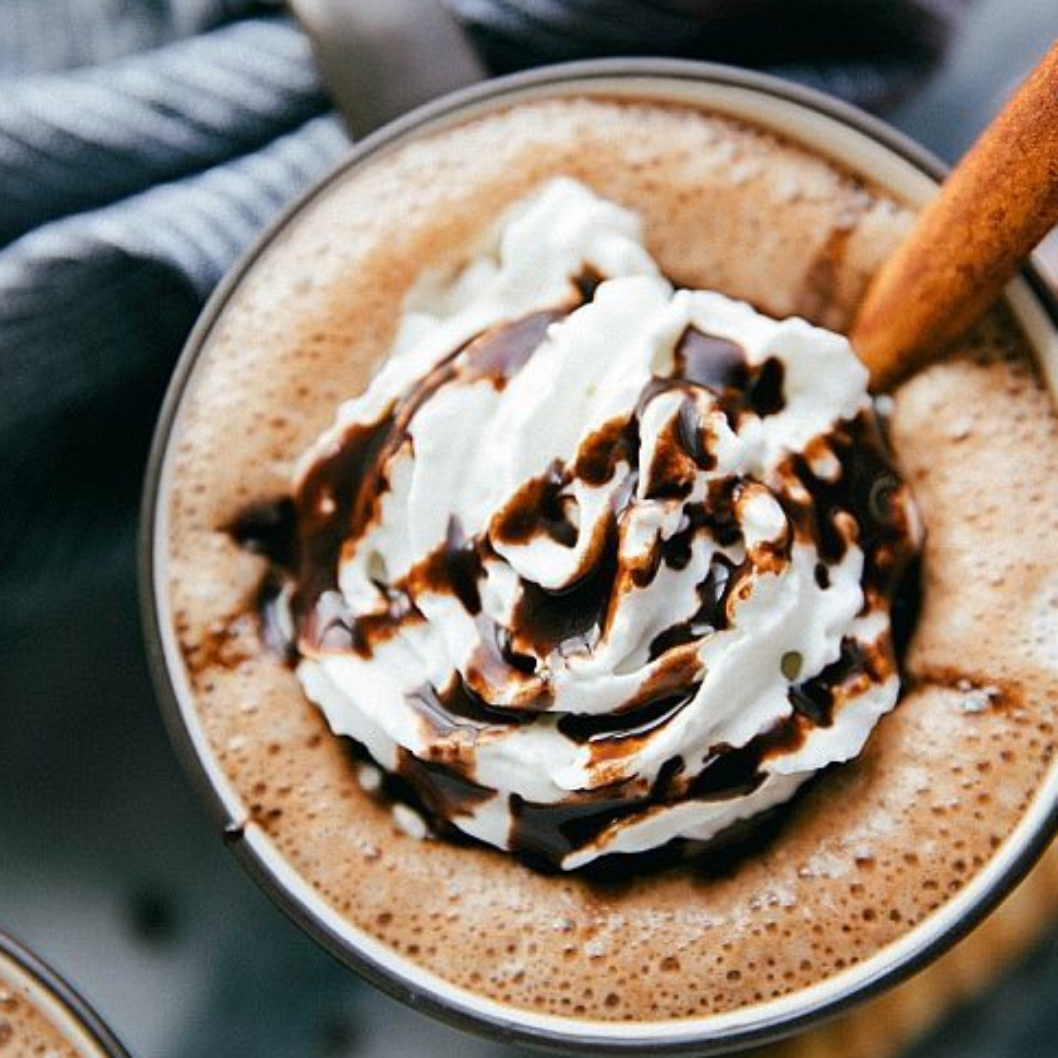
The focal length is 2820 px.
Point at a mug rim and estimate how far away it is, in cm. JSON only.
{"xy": [705, 1024], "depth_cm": 24.9}
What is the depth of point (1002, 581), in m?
0.26
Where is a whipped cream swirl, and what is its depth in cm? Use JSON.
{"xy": [592, 552], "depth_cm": 24.8}
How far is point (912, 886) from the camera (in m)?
0.25
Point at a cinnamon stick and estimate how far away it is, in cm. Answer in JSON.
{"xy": [1026, 173], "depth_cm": 24.4}
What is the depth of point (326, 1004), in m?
0.32
